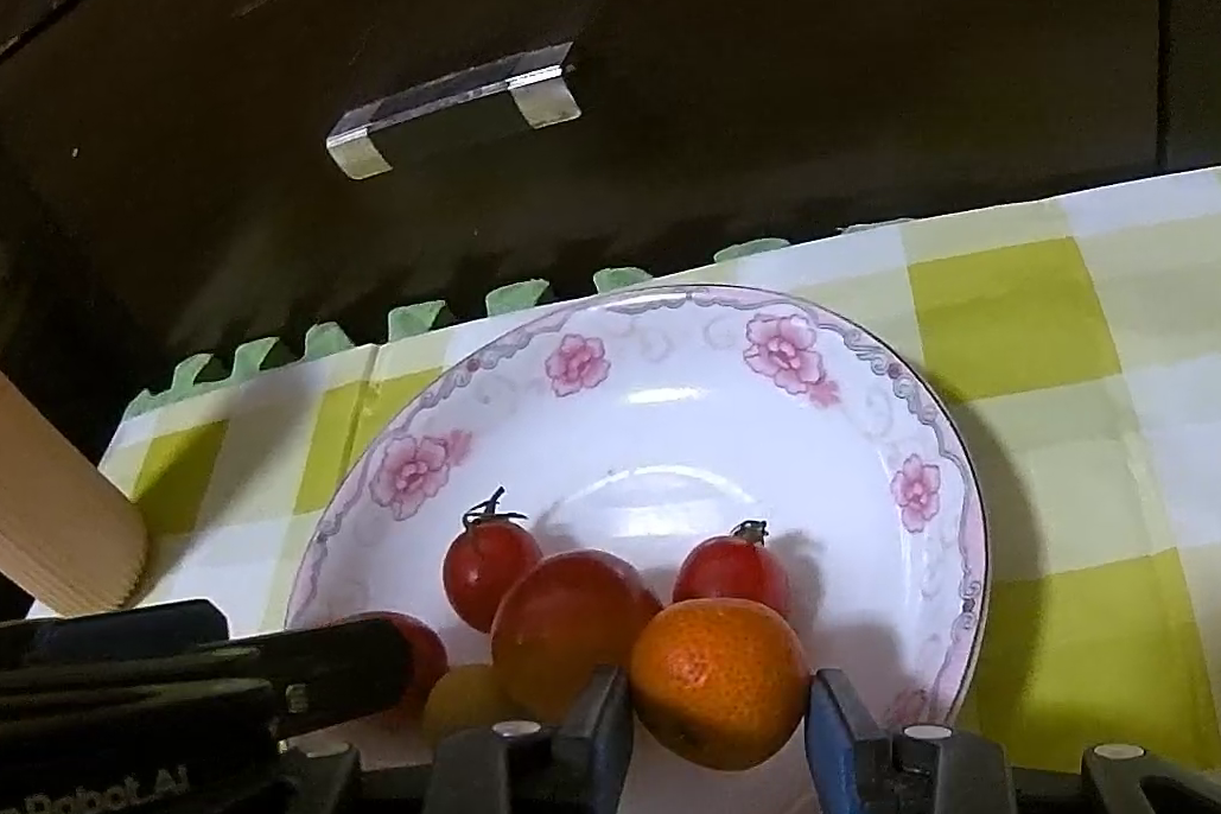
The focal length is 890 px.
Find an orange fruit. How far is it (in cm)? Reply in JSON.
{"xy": [720, 674], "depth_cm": 13.2}
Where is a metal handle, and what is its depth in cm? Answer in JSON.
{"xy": [523, 90], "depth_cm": 24.1}
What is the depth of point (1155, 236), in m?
0.243
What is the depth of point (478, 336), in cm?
31.3
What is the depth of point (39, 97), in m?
0.254
